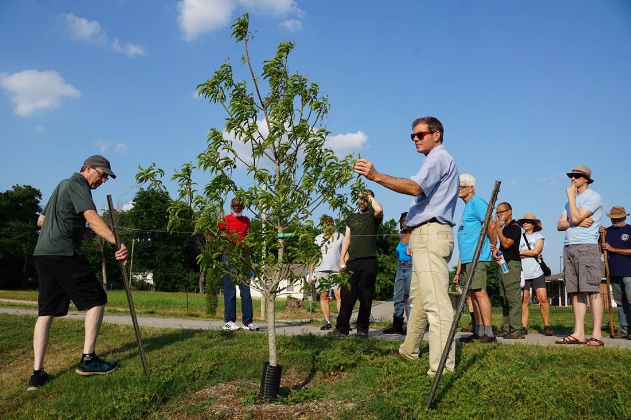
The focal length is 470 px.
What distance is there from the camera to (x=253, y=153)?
4.42m

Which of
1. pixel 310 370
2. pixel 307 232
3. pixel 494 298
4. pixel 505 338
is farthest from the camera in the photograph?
pixel 494 298

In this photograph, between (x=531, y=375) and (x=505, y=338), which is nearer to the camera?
(x=531, y=375)

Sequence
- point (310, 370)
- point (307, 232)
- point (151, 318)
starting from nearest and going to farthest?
1. point (307, 232)
2. point (310, 370)
3. point (151, 318)

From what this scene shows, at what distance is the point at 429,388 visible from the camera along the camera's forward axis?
4.18 meters

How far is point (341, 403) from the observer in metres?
4.13

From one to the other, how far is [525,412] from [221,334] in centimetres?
441

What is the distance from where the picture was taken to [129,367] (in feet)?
17.1

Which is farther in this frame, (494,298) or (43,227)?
(494,298)

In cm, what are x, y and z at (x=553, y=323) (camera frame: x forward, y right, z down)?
(1170, 588, 281)

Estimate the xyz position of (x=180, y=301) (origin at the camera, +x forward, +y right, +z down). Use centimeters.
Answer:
(2758, -785, 532)

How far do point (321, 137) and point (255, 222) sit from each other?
104cm

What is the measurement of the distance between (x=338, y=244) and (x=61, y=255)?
5211 millimetres

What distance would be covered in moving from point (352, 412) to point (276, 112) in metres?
2.73

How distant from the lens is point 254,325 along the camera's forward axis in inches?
345

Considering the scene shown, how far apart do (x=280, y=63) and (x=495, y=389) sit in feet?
11.8

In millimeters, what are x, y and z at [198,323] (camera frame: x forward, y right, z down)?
(10508, -2607, 2524)

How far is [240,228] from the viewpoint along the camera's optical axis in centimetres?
776

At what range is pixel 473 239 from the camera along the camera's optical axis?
6.85 m

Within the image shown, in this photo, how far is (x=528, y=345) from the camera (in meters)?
5.95

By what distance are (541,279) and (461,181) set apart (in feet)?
9.83

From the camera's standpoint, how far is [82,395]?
14.6 ft

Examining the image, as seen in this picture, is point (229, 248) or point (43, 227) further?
point (43, 227)
